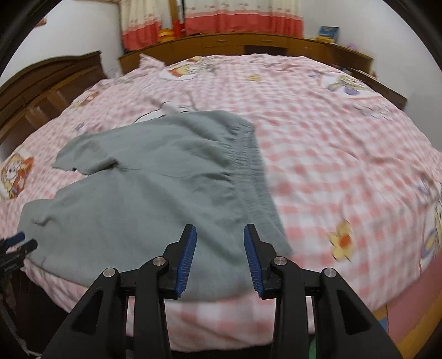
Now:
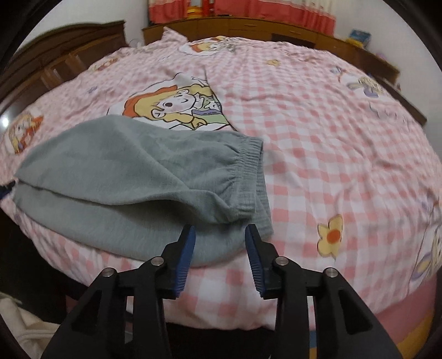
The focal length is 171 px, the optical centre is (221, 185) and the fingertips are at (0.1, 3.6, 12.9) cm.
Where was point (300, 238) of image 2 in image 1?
[315, 249]
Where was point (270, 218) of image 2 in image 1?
[284, 236]
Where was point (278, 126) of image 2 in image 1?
[274, 145]
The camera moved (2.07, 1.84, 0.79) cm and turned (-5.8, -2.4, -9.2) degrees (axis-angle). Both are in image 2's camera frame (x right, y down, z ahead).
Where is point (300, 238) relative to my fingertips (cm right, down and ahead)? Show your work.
Match in image 1: (315, 249)
Lens distortion: too large to triangulate
Estimated depth ≈ 15.5 cm
Right of the camera ≈ 8.0 cm
Down from the camera ≈ 5.4 cm
From the fingertips = (right, down, depth) − fingertips = (8.0, 5.4, 15.5) − (0.1, 3.6, 12.9) = (7.9, 1.8, 2.6) cm
Between the fingers? no
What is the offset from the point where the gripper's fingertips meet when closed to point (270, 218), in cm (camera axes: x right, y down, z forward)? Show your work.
Match in image 1: (284, 236)
Lens distortion: too large to triangulate
Estimated depth ≈ 16.7 cm
Right of the camera ≈ 5.0 cm
Down from the camera ≈ 3.4 cm
From the fingertips = (right, down, depth) − fingertips = (5.0, 3.4, 16.7) − (0.1, 3.6, 12.9) = (4.9, -0.2, 3.8) cm
Between the fingers? no
